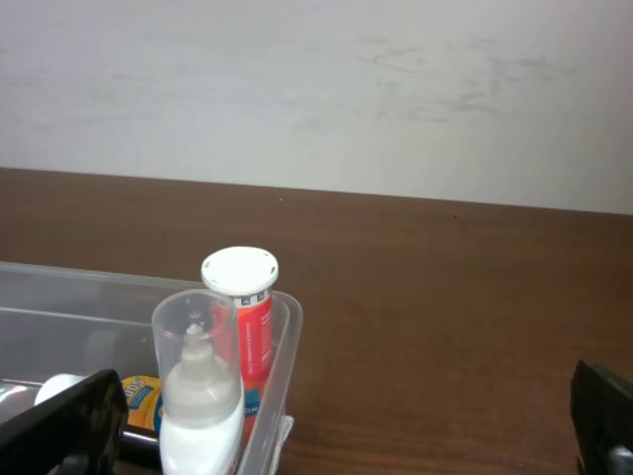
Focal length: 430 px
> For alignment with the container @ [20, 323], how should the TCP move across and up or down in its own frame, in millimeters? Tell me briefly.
Move the gripper 202 millimeters left and 95 millimeters down.
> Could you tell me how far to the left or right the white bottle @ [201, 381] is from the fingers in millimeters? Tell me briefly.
48 millimeters left.
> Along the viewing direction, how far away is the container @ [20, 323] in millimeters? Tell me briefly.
275 millimeters from the camera.
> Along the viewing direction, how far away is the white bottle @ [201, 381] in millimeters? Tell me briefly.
Its depth is about 157 millimeters.
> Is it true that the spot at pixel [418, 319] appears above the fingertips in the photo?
Yes.
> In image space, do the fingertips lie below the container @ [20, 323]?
Yes.
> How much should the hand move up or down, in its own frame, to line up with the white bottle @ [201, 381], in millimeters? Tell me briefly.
You'd move 43 millimeters down.
